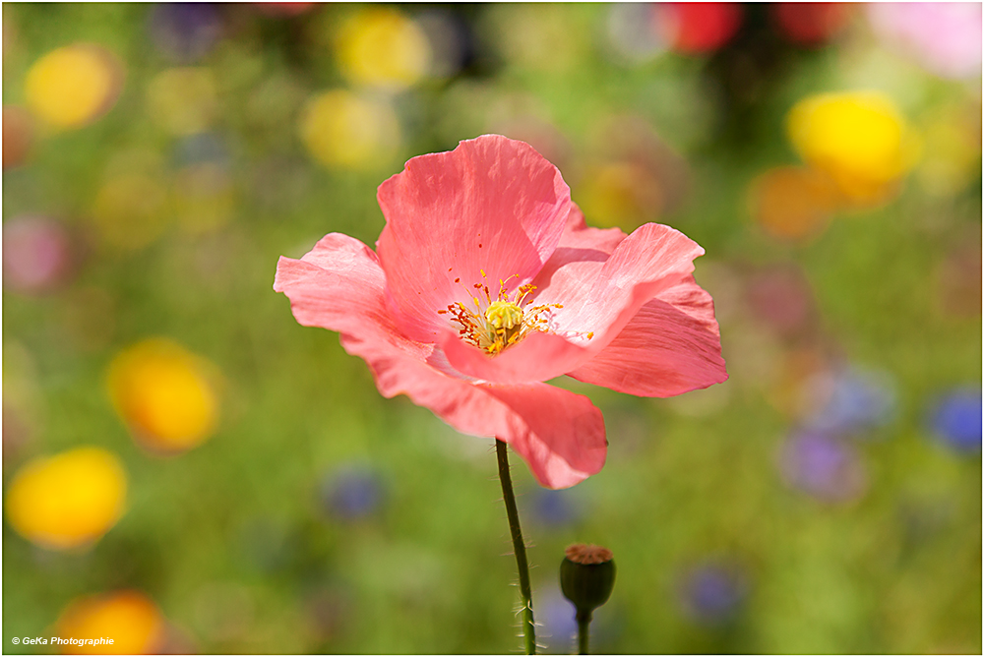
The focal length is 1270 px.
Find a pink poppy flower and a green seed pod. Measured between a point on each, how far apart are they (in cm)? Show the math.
Pink poppy flower: at (510, 304), depth ~ 22.1 cm
Green seed pod: at (587, 577), depth ~ 20.1 cm
Offset across the image ~ 4.5 cm
Depth offset = 22.1 - 20.1 = 2.0 cm
Distance = sqrt(offset across the image**2 + depth offset**2) = sqrt(4.5**2 + 2.0**2) = 4.9 cm
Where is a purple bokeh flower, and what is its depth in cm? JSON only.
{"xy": [850, 400], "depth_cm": 47.7}
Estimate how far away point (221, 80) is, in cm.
63.8
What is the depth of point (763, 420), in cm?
51.3
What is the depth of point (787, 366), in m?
0.54
